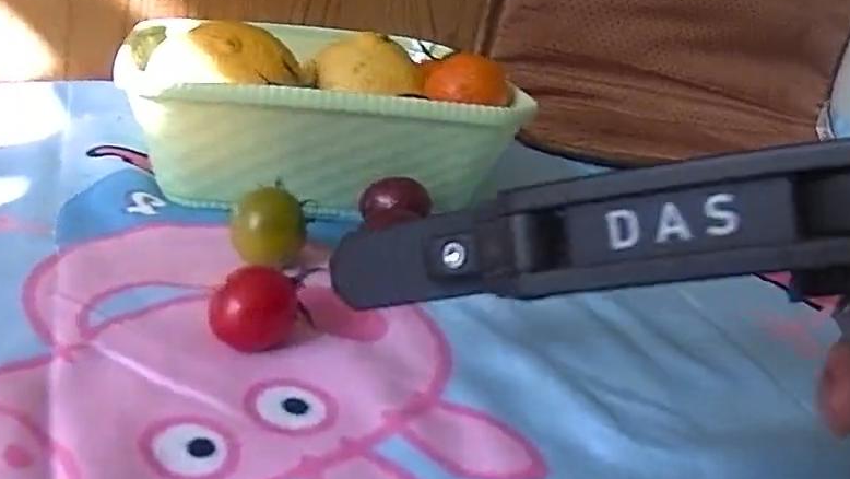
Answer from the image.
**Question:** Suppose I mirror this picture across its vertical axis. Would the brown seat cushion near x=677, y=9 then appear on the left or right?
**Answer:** Left.

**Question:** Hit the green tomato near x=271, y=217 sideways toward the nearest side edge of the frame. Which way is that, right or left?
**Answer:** Left.

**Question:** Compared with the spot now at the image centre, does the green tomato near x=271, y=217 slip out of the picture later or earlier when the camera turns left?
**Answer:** Later.

